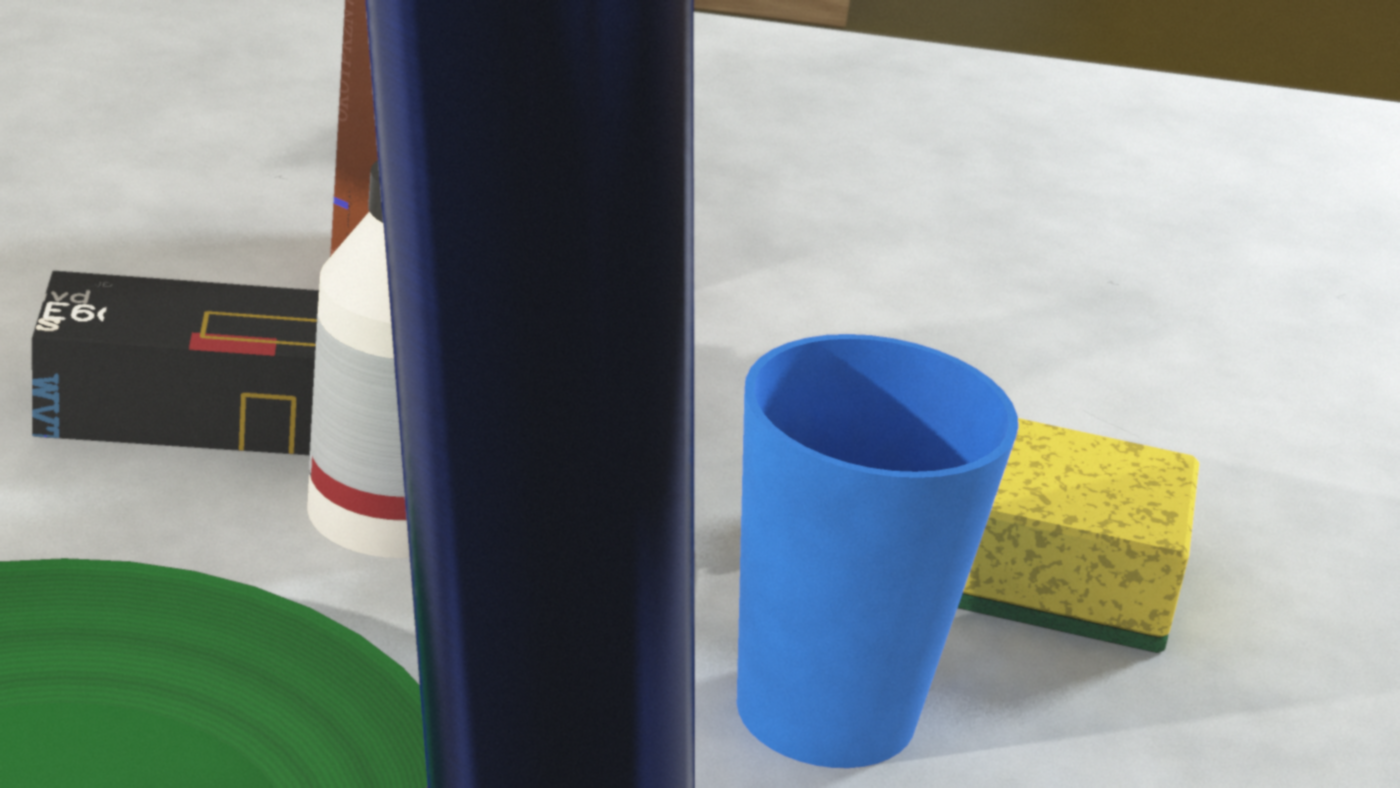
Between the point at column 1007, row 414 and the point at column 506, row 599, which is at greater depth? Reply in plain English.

The point at column 1007, row 414, I'd say.

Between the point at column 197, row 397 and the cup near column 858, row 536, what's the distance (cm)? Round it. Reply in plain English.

That's roughly 27 centimetres.

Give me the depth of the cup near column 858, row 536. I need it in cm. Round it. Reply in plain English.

I'd say 77 centimetres.

